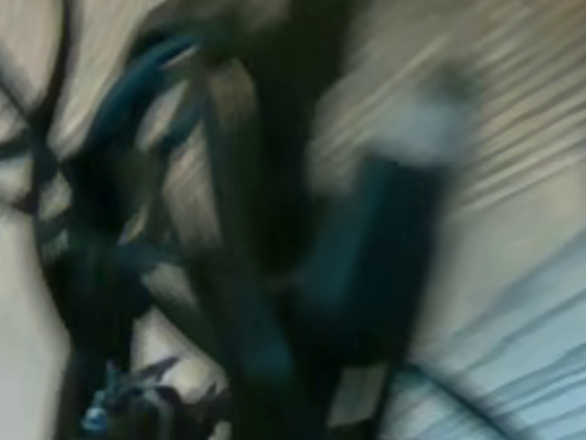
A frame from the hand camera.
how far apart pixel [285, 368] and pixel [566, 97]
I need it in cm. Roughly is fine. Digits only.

7

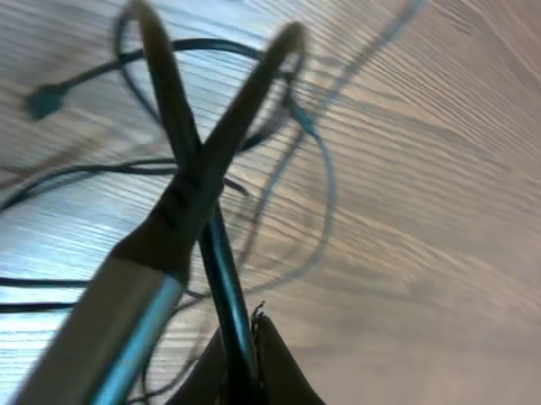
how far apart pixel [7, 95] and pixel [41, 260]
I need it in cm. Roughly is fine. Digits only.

13

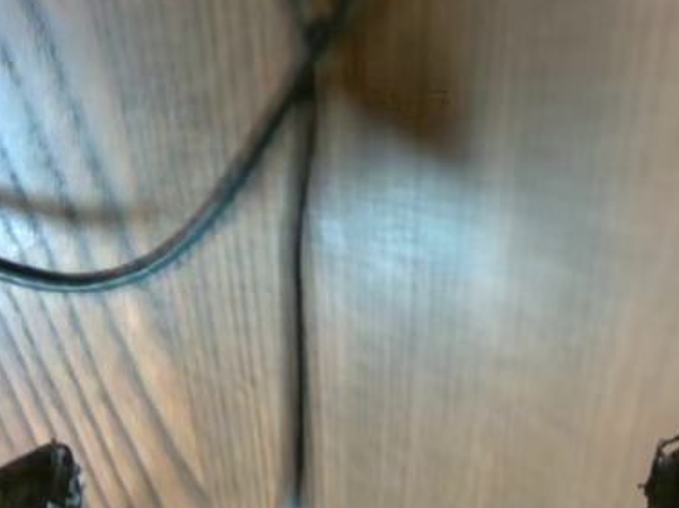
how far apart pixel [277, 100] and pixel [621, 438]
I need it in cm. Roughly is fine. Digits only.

16

